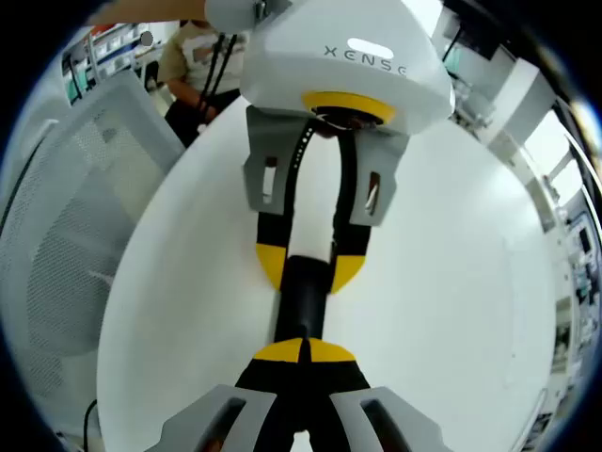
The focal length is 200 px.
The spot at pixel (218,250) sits 174 mm from the camera.
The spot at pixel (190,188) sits 197 mm from the camera.
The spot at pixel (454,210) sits 244 mm from the camera.
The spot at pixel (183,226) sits 178 mm from the camera.
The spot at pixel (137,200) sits 200 mm from the camera.
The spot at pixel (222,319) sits 151 mm from the camera.
